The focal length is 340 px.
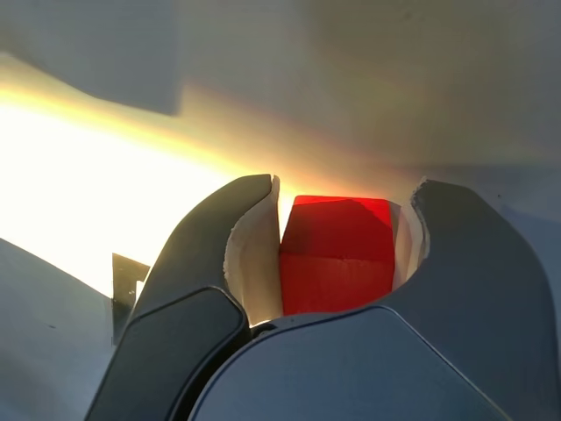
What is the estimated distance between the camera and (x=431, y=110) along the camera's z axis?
122mm

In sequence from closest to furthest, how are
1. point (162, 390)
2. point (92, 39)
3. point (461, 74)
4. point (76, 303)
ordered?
point (162, 390), point (461, 74), point (92, 39), point (76, 303)

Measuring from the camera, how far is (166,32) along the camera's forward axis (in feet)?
0.418

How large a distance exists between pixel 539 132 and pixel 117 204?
0.617 feet

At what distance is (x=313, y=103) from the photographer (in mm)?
130

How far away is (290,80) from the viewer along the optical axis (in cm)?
12.7

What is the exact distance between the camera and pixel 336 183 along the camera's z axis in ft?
0.478

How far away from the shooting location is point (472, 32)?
10.7 cm

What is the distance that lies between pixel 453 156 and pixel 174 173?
0.120m

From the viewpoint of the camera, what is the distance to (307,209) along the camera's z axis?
0.138 metres

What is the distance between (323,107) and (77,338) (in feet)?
0.860

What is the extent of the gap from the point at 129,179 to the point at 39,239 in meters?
0.091

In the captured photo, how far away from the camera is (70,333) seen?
10.41 inches

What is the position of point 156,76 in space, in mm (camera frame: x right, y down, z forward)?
(-49, -54, 137)

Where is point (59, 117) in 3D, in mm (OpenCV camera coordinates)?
(-102, -44, 158)

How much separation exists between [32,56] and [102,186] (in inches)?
2.48

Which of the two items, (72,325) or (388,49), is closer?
(388,49)

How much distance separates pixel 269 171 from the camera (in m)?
0.149

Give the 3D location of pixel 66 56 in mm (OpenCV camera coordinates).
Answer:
(-88, -64, 141)

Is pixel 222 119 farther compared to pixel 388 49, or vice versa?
pixel 222 119

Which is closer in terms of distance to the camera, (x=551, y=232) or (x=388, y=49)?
(x=388, y=49)

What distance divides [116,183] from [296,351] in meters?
0.148

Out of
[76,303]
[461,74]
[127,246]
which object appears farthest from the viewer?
[76,303]
